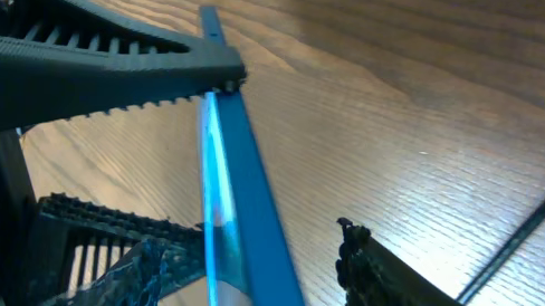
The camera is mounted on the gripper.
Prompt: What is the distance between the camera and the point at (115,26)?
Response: 8.7 centimetres

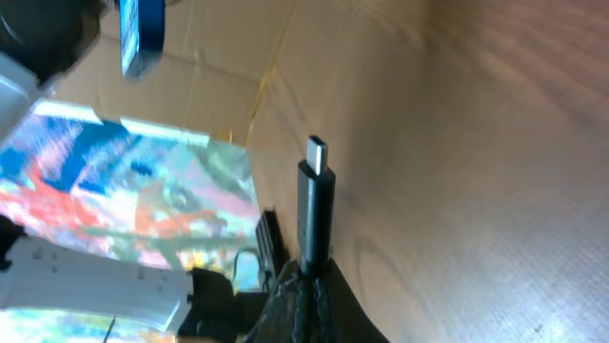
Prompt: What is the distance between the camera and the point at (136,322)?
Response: 36.3 centimetres

